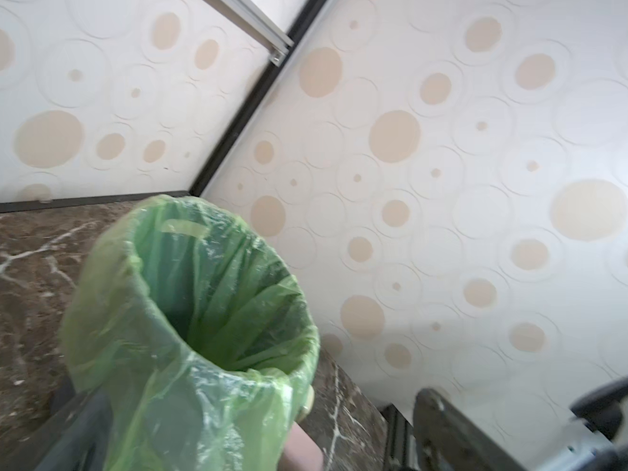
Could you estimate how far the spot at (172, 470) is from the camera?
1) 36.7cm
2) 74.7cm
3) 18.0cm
3)
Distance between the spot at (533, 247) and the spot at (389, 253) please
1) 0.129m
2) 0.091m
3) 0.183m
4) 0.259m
4)
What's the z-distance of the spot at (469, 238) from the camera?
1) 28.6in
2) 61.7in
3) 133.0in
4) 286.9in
1)
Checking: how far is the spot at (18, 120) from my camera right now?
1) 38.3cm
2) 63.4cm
1)
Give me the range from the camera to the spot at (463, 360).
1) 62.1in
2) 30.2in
2)
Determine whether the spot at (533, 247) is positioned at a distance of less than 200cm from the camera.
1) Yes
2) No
1)
